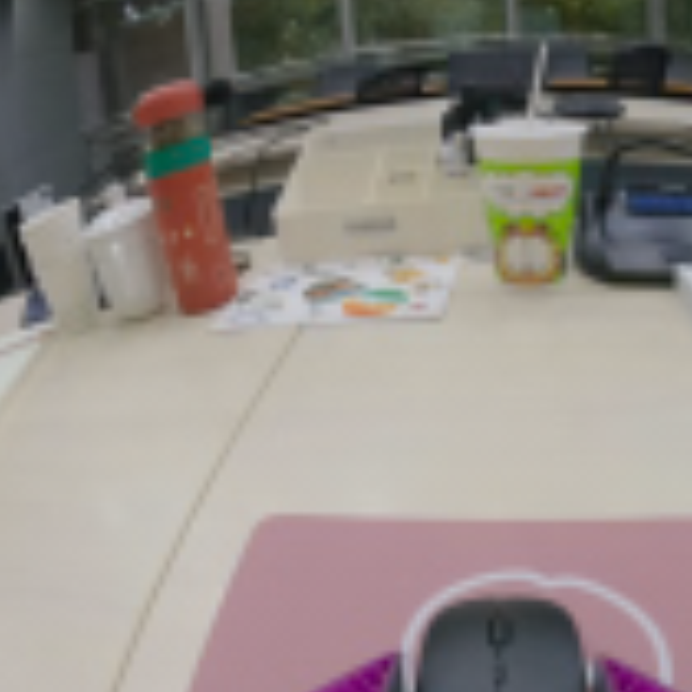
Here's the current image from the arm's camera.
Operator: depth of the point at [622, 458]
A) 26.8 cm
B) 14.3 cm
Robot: A
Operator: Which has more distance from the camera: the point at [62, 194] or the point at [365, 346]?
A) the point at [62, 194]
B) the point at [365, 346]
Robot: A
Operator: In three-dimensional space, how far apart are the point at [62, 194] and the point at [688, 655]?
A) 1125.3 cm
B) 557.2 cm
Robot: B
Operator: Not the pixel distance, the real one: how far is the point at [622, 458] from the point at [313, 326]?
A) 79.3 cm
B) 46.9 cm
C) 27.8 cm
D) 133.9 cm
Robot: C
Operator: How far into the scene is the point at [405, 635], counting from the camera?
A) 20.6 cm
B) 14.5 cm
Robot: A
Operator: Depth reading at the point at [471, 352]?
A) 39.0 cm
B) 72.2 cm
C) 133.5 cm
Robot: A
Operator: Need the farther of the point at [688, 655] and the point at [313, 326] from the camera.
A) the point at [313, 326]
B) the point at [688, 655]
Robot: A
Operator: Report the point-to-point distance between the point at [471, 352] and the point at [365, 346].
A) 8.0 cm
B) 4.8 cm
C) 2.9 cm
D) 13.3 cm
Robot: A
